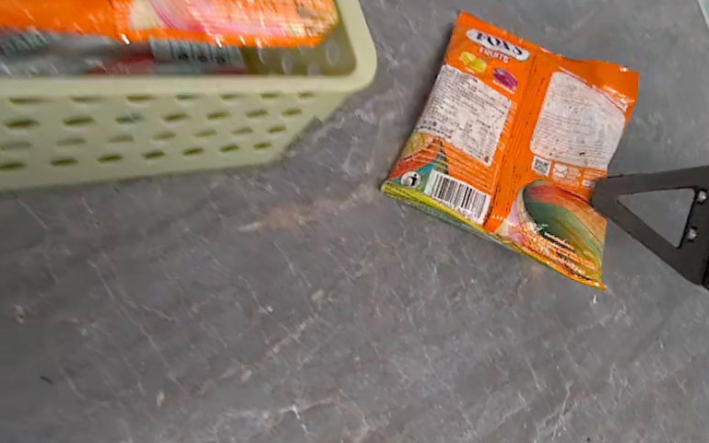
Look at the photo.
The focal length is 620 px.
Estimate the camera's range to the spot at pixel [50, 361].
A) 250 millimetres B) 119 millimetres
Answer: A
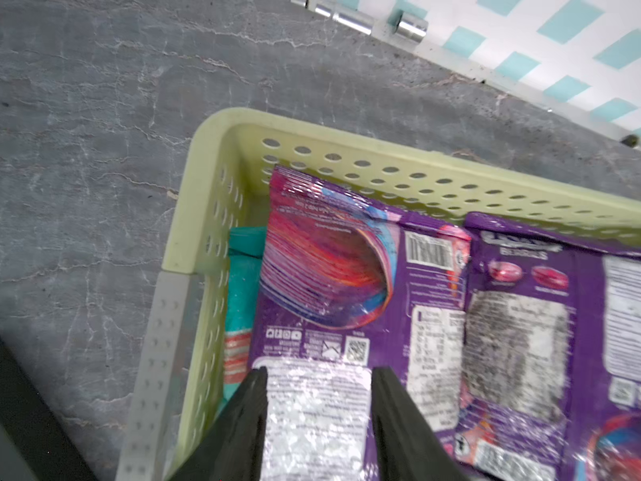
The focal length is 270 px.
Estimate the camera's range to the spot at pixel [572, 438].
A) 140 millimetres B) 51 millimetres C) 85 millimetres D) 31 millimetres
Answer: A
